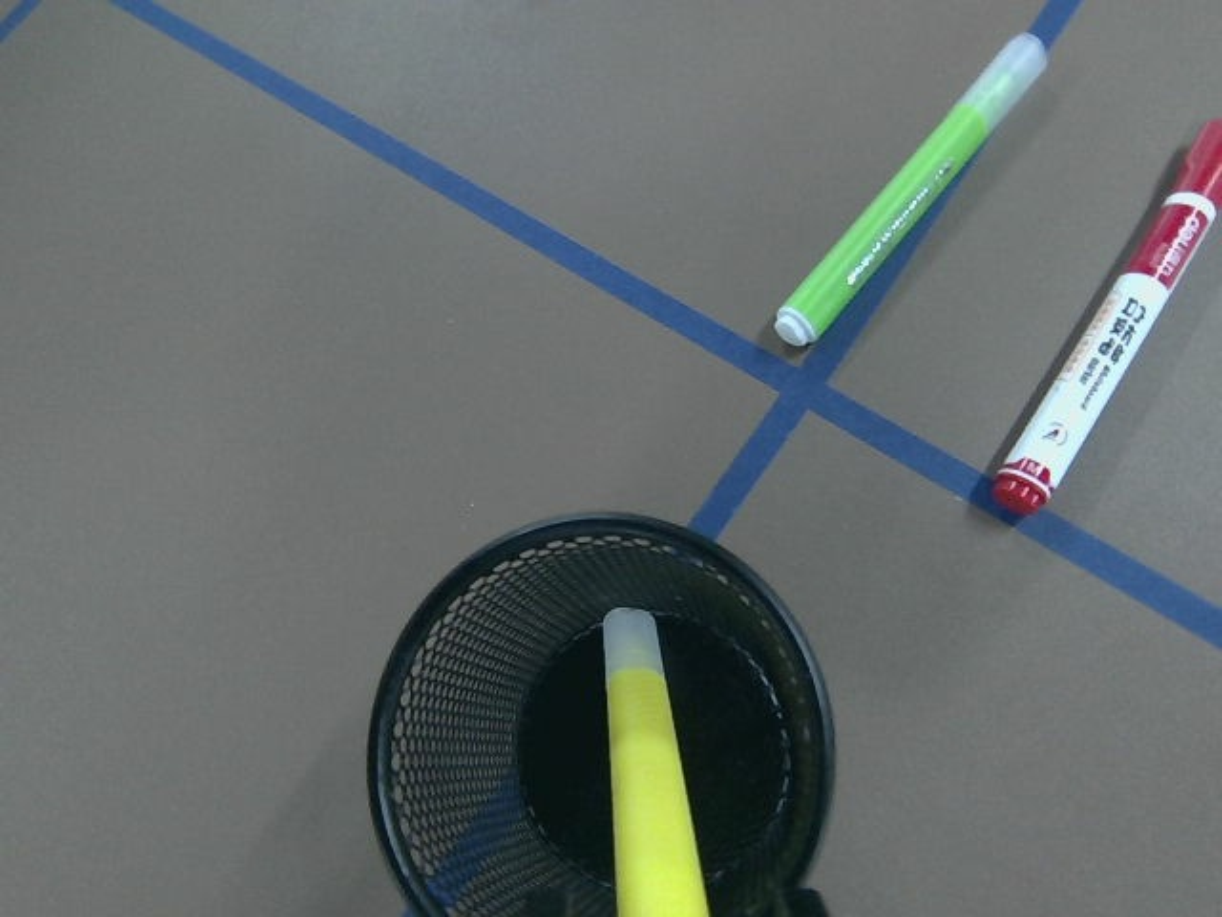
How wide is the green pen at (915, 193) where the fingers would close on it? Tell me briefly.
About 0.016 metres across.
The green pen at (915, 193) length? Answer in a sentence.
It's 0.137 metres long.
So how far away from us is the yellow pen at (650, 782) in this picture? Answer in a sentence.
It's roughly 0.178 metres from the lens.
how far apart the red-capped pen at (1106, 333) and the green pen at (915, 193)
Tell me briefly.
0.073 metres or so.
